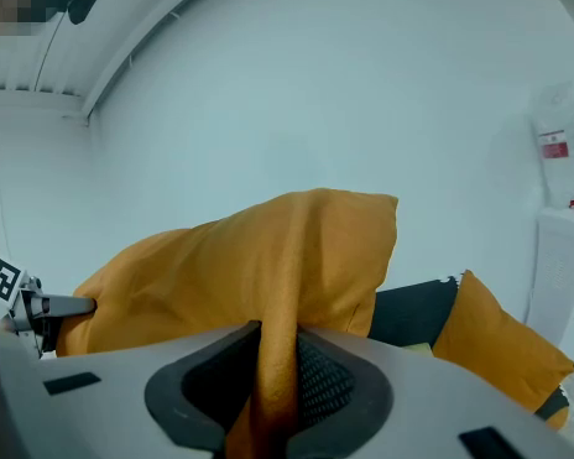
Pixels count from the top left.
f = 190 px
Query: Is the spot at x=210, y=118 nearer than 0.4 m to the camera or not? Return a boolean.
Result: False
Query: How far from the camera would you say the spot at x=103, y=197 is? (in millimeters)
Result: 1348
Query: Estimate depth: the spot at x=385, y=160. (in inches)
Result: 27.5
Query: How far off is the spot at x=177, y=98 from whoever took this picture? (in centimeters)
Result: 93.5
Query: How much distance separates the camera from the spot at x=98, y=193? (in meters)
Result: 1.367
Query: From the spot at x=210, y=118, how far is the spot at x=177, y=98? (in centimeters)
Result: 36.1
